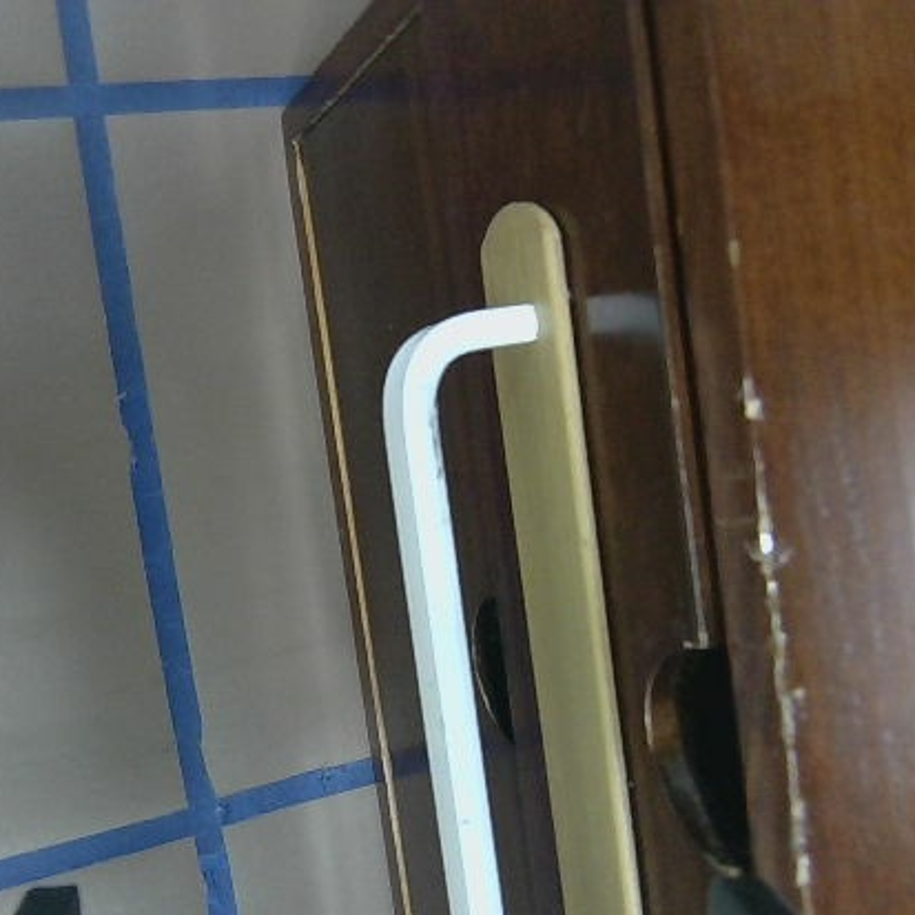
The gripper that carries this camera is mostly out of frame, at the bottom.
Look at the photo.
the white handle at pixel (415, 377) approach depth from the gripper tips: 4.6 centimeters.
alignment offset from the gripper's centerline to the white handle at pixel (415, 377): Right 0.7 centimeters, then up 8.3 centimeters.
